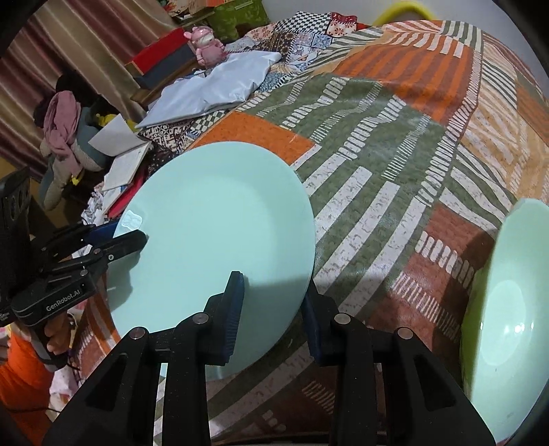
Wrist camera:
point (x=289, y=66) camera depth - 53.2 centimeters
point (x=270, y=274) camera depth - 12.5 centimeters
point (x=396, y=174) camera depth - 13.1 centimeters
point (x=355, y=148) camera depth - 15.0 centimeters
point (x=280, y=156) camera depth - 16.7 centimeters
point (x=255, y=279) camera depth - 12.8 centimeters
